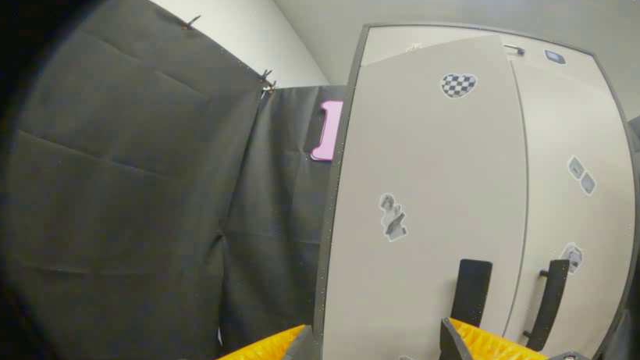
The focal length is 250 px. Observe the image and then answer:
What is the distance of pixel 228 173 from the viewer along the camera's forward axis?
1093 mm

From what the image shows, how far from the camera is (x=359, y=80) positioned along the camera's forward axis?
41.7cm

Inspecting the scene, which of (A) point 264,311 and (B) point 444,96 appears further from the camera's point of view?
(A) point 264,311

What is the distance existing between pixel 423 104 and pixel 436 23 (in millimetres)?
268

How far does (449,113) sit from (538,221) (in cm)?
20.9

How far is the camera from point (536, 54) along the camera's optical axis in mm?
268

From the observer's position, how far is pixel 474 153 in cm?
27.5

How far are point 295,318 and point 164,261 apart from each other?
570 millimetres

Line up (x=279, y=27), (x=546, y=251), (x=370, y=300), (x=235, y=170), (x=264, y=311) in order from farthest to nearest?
(x=279, y=27) → (x=235, y=170) → (x=264, y=311) → (x=370, y=300) → (x=546, y=251)

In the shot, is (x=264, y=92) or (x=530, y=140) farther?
(x=264, y=92)

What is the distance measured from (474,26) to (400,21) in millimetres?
164

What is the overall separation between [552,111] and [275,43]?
6.161 ft

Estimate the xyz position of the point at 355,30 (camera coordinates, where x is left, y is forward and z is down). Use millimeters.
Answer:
(-218, 1755, -1450)

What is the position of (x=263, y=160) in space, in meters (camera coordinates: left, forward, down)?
(0.260, 1.115, -0.103)

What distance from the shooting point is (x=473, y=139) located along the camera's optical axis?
28.0 centimetres

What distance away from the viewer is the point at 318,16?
5.377 ft

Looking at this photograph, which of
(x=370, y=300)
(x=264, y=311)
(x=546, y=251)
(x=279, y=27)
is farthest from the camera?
(x=279, y=27)

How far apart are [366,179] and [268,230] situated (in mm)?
739

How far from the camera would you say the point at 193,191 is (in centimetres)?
92.2

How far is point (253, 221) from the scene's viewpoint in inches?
40.61

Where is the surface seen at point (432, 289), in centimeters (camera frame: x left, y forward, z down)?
(-13.7, 26.2, 15.7)

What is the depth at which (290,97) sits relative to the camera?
1.198 m

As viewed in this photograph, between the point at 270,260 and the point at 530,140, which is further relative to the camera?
the point at 270,260
